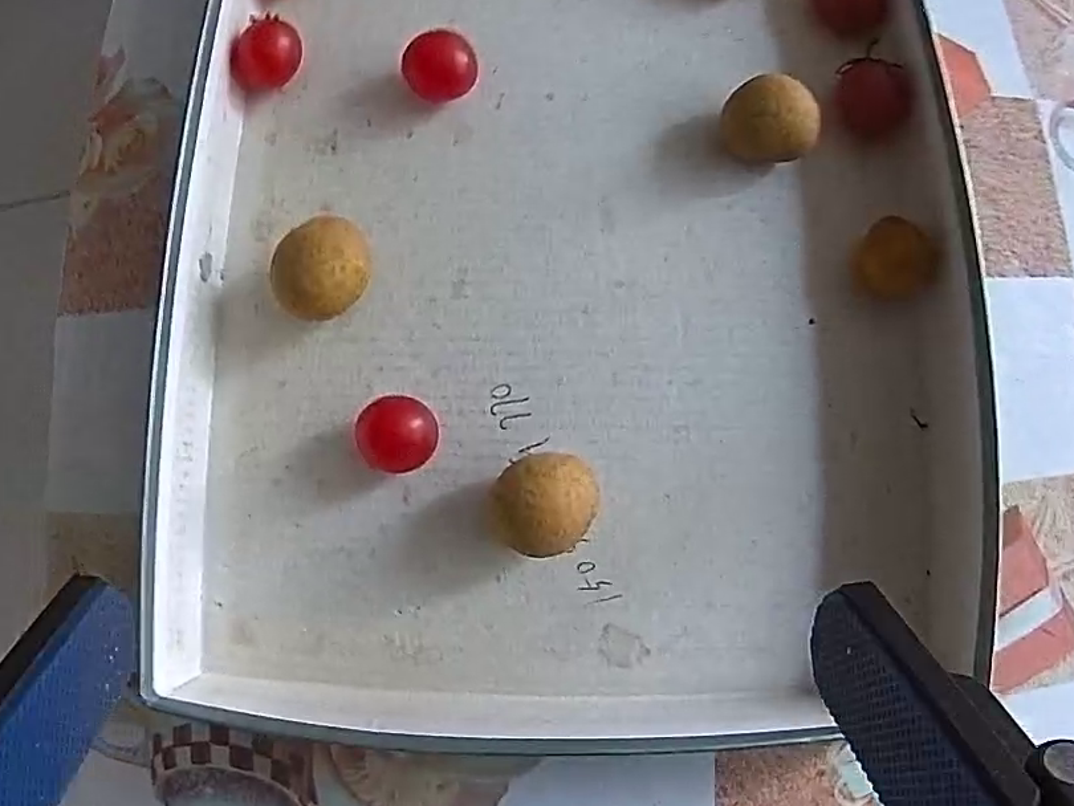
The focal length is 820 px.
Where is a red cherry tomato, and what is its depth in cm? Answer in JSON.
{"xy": [397, 434], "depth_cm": 20.1}
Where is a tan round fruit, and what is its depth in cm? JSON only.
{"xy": [324, 260], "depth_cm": 20.5}
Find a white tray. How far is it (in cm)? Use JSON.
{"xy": [589, 284], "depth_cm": 22.1}
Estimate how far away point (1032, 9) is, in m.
0.232
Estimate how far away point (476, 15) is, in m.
0.244
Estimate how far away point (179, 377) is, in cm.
20.7
